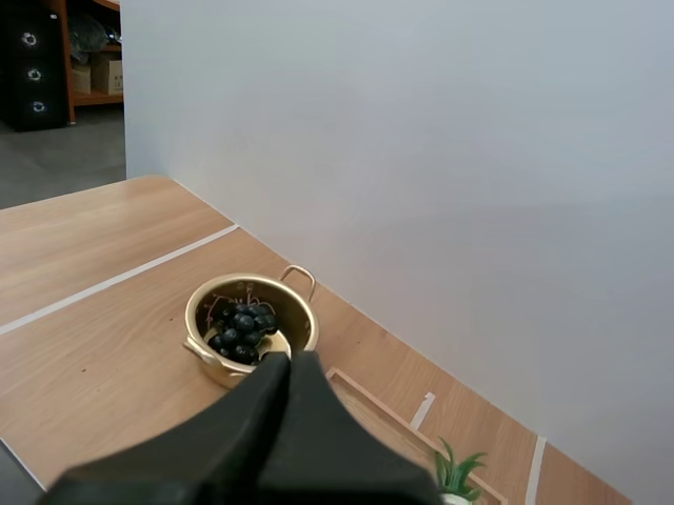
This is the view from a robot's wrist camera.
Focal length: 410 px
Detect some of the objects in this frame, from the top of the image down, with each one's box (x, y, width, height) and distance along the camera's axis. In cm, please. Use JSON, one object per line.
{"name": "black cabinet", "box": [0, 0, 67, 130], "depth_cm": 188.7}
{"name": "clear plastic bag", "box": [68, 13, 43, 51], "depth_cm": 194.1}
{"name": "cardboard box", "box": [92, 53, 31, 42], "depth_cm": 209.7}
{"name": "cardboard box", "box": [72, 63, 20, 31], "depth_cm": 205.0}
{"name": "wooden shelf", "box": [73, 89, 50, 17], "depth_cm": 214.4}
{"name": "gold metal pot", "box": [183, 265, 136, 123], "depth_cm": 56.9}
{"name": "wooden tray", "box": [326, 368, 182, 137], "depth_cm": 52.1}
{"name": "green potted plant", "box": [435, 438, 52, 67], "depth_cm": 42.6}

